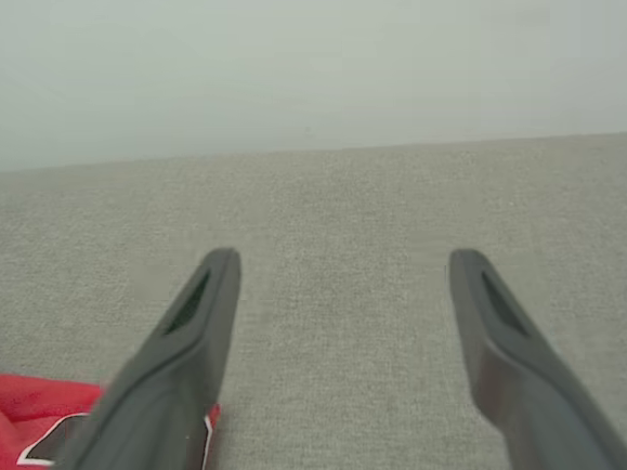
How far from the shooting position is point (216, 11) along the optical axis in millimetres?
611

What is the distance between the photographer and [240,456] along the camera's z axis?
256 millimetres

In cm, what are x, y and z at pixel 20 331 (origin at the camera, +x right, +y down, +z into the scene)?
(-18.9, 6.2, 34.7)

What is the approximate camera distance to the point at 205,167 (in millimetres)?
514

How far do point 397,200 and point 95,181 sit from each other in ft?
0.984

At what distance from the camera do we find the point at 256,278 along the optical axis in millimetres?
355

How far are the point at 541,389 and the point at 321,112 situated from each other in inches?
24.29

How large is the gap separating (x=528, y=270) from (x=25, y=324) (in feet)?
1.074

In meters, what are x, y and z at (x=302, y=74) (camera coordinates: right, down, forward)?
(-0.013, -0.194, 0.638)

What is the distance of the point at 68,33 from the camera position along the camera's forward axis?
65.3 centimetres

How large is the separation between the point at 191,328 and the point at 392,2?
56.9 centimetres

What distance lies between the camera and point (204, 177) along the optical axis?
1.614 ft

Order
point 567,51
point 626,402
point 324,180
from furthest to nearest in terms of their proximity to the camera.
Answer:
point 567,51, point 324,180, point 626,402

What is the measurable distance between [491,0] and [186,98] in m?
0.380

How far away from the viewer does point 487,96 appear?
0.617 m

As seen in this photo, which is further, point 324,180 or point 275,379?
point 324,180

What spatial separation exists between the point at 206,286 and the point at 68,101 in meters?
0.705

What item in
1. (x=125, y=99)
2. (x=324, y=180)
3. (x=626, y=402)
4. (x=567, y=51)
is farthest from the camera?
(x=125, y=99)

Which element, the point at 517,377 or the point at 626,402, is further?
the point at 626,402

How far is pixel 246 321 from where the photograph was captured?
324 millimetres

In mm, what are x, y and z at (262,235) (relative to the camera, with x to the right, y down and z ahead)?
(-38, 0, 397)

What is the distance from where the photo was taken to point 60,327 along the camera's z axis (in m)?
0.344
